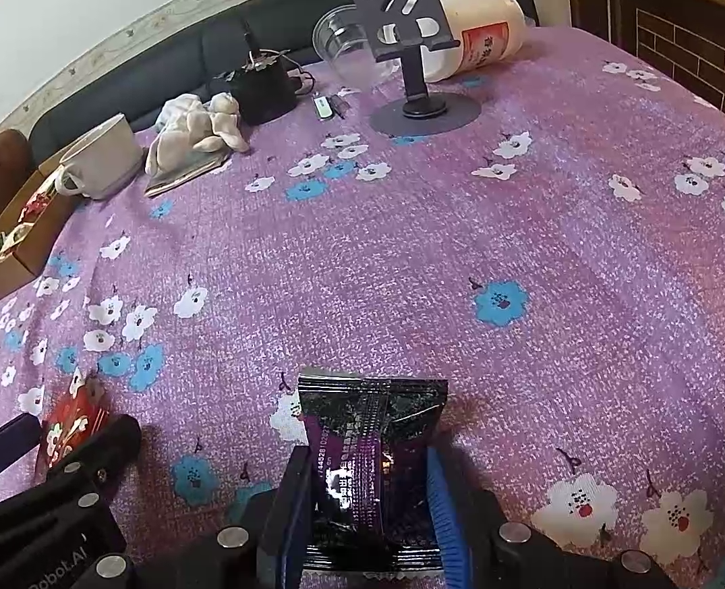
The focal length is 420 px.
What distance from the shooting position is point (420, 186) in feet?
0.717

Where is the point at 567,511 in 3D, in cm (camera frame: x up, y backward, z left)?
(-6.1, -9.7, -6.0)

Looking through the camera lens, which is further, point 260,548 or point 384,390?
point 384,390

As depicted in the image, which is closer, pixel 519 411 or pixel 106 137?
pixel 519 411

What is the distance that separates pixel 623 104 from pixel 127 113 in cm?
140.2

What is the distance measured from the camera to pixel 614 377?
0.395 feet

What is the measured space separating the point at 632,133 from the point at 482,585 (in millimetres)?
256

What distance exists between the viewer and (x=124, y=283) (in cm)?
22.8

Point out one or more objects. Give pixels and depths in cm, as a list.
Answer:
- white bottle (479,39): 28.3 cm

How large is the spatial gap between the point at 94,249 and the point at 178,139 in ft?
0.374

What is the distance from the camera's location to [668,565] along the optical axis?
0.075 metres

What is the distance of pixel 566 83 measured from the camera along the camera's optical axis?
27.0cm

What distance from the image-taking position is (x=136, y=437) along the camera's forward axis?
14.6 cm

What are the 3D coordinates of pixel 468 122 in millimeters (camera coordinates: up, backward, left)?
(119, -259, -70)

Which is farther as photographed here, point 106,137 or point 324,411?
point 106,137

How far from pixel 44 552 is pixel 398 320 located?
14.4cm

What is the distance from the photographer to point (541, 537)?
0.067 meters

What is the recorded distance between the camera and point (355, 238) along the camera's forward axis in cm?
20.1
